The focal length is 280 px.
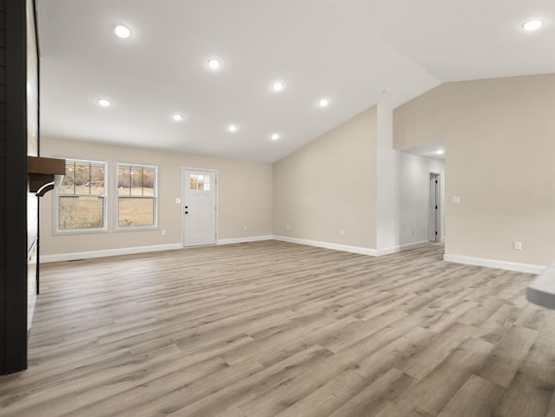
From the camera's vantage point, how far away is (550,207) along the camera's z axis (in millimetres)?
4335

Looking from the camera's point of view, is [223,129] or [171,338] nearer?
[171,338]

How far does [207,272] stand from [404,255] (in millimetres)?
4039

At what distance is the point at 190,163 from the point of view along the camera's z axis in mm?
6905

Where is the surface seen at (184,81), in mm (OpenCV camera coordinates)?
(-1368, -1868, 4130)

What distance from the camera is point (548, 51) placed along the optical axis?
12.0 feet

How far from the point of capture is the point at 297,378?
1.72 metres

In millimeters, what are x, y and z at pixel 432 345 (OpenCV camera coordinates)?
(1172, 1034, 2166)

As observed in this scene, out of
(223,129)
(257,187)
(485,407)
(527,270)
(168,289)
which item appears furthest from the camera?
(257,187)

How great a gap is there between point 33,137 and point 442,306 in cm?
451

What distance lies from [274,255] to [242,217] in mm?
2320

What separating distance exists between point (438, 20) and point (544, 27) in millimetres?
1090

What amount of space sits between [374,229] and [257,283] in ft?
10.3

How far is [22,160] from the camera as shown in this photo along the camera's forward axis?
1.74m

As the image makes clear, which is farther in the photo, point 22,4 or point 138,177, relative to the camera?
point 138,177

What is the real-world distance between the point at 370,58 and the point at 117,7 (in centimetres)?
335

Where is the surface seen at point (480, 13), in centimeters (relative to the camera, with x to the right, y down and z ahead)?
(215, -207, 305)

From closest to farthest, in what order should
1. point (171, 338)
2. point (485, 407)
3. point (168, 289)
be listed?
point (485, 407), point (171, 338), point (168, 289)

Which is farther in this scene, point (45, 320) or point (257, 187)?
point (257, 187)

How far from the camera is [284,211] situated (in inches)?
322

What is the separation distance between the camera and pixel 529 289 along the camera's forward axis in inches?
29.9

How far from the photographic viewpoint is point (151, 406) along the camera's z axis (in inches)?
57.2

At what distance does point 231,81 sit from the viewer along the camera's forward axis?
169 inches
